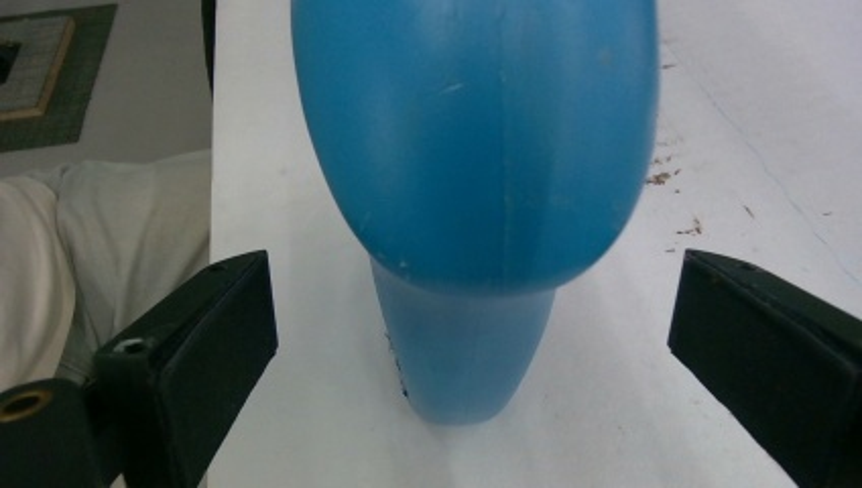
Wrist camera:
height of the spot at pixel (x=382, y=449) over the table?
It's 0.0cm up.

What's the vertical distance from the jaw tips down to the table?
The tips are 9.8cm up.

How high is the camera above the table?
It's 20.0cm up.

